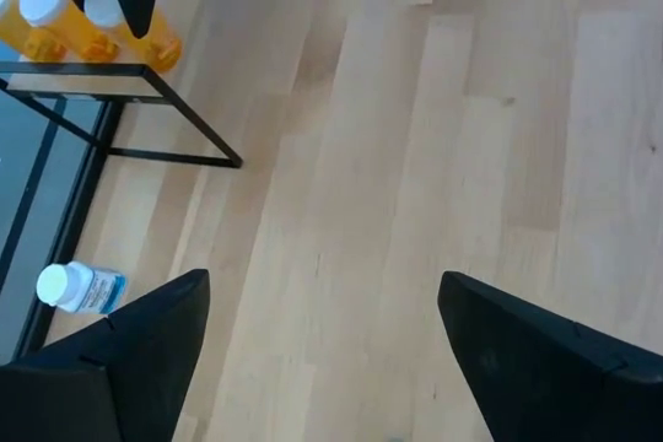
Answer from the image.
Find the gripper-frame vertical offset from the pointing axis to the white cap @ (103, 19). Measure in centimetres. Write numbers in words.
Ten centimetres up.
Is the gap between the fingertips and the small bottle @ (81, 289) smaller than 70 centimetres?
Yes.
what depth is the white cap @ (103, 19) at
Measure in centimetres. Write numbers in words.
Twenty-eight centimetres.
How far do I need to slide sideways to line up with the white cap @ (103, 19), in centimetres? Write numbers in words.
Fourteen centimetres to the left.
